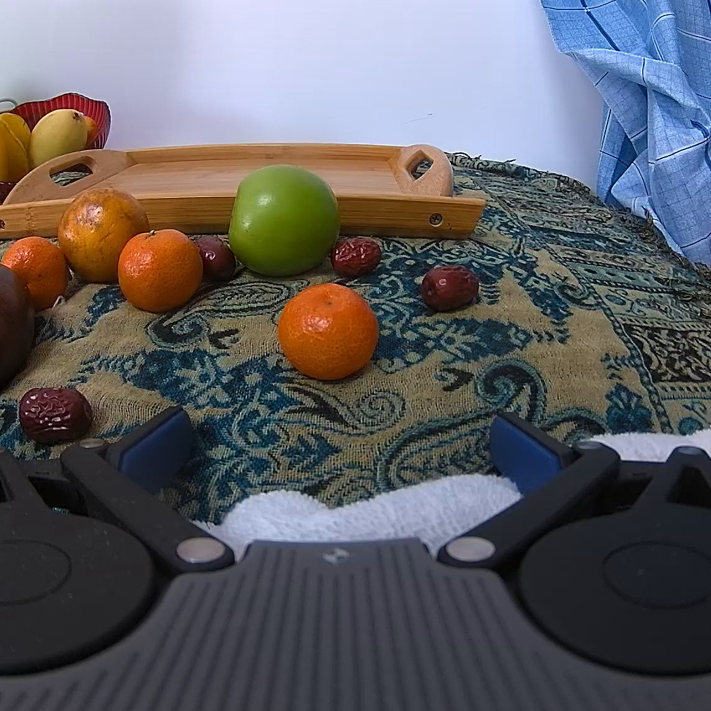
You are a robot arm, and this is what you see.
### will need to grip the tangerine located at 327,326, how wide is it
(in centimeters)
3.5 centimeters.

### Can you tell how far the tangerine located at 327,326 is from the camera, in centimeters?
16.2 centimeters.

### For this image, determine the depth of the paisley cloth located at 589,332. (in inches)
7.8 inches.

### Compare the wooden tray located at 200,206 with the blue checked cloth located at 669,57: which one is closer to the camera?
The wooden tray.

